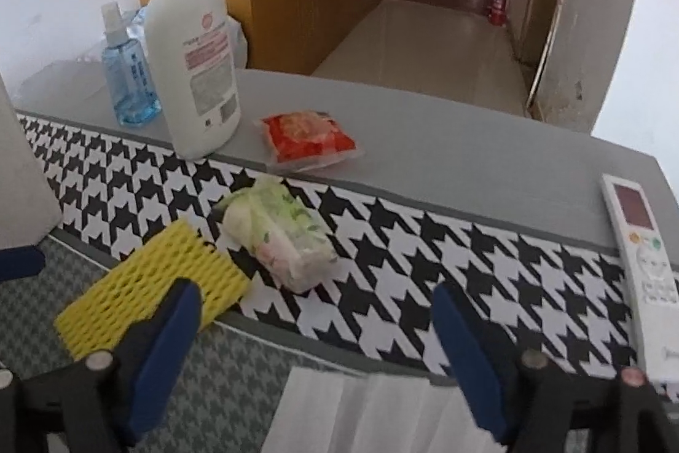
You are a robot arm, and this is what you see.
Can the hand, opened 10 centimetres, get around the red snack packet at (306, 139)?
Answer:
Yes.
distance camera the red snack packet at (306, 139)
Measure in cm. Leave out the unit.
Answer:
28.3
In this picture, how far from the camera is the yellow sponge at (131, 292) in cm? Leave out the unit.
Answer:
19.8
